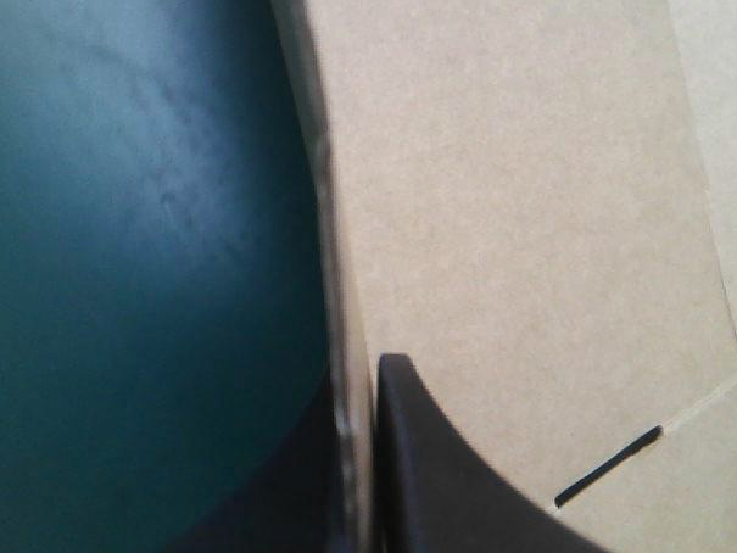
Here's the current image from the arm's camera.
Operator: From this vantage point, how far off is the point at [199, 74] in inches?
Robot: 8.2
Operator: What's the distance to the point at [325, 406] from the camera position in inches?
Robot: 3.8
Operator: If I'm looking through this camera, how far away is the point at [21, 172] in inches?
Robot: 7.7
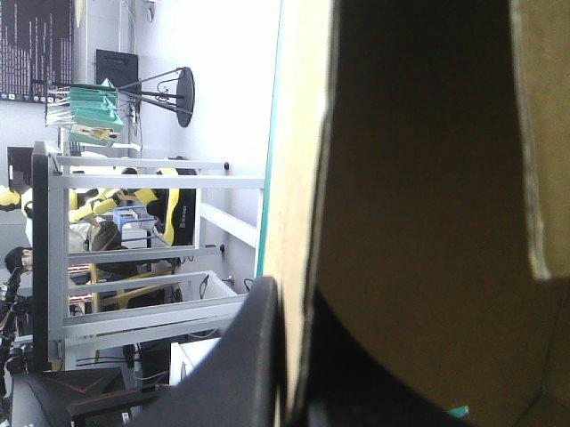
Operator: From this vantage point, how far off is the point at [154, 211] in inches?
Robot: 153.7
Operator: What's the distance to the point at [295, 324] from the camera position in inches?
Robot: 3.4
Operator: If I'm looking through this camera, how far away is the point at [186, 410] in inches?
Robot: 2.4
